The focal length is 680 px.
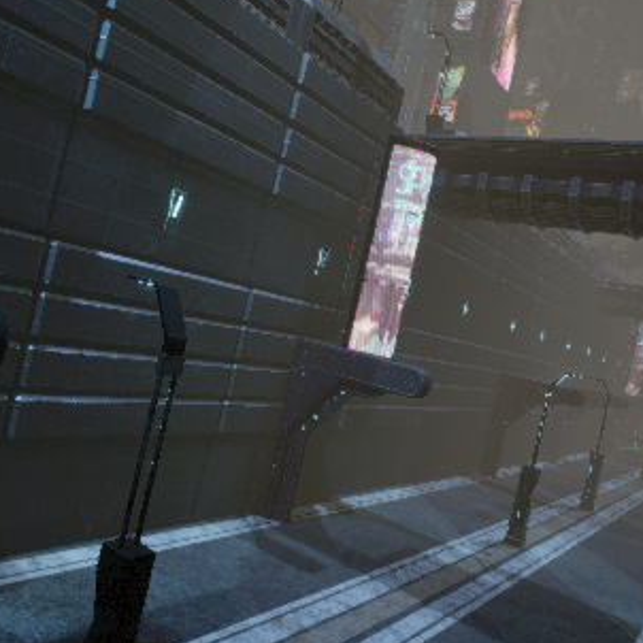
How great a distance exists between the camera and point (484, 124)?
5646 centimetres

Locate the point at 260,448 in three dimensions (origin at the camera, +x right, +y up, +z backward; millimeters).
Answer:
(-1760, -3376, -18661)

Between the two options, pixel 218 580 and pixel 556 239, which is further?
pixel 556 239

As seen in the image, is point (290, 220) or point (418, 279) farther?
point (418, 279)

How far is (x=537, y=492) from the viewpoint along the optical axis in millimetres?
33439

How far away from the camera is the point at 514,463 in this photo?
40.1m

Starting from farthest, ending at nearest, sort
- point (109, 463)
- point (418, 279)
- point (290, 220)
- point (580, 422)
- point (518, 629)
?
point (580, 422)
point (418, 279)
point (290, 220)
point (518, 629)
point (109, 463)

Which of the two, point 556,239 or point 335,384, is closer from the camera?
point 335,384

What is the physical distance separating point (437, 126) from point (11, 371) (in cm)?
2322

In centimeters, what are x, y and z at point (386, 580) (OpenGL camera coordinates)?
(137, -598, -1678)

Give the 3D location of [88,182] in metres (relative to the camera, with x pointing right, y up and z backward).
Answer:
(-4.36, 2.60, -12.01)

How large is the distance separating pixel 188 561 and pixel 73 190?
8092 mm

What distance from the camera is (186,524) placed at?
1658cm

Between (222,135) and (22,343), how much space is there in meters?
6.27

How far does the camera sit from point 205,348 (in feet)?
50.9

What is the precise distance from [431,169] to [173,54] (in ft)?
39.9

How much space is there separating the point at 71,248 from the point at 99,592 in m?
6.25

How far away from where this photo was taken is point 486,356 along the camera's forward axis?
32.2 metres

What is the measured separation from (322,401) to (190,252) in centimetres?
593

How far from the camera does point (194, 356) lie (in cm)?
1559

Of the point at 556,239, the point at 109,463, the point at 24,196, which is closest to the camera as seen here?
the point at 24,196

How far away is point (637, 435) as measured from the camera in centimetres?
6385

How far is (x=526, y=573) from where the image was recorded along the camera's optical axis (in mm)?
20426
